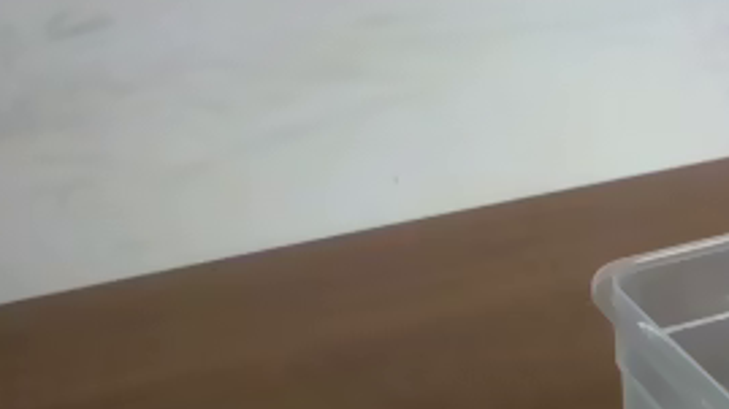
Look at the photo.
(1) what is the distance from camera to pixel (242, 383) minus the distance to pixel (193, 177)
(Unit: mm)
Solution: -135 mm
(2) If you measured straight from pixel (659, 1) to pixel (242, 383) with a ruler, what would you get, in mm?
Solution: 398 mm
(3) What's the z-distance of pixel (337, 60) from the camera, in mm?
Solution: 603 mm
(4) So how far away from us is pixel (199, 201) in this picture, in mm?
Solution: 616 mm
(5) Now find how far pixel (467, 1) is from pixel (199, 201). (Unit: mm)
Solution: 226 mm
